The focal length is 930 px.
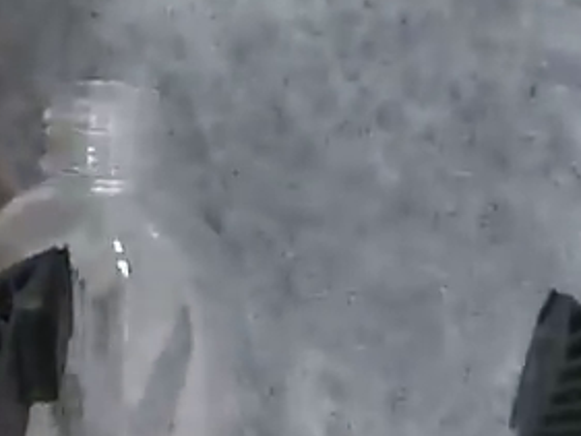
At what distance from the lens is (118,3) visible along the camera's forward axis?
0.575 ft

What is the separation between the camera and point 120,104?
173 millimetres

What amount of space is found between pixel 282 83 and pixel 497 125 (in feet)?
0.14

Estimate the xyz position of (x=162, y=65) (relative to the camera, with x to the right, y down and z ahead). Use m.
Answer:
(-0.024, -0.029, 0.176)

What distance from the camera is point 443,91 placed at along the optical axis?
182 mm

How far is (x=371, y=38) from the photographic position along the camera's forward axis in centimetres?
18.1

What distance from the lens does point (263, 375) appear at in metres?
0.16

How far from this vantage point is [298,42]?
180 mm

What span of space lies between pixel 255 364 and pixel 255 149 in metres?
0.04

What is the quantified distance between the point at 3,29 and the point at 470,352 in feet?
0.34

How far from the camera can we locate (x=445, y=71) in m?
0.18

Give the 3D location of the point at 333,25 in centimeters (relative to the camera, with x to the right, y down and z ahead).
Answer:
(0.8, -3.7, 18.1)

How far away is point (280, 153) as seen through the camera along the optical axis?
0.583 feet

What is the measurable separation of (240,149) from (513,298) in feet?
0.18

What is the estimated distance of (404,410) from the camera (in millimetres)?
168

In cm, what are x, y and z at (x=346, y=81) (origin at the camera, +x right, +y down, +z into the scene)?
(1.1, -2.6, 18.0)

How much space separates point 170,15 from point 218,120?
23 mm
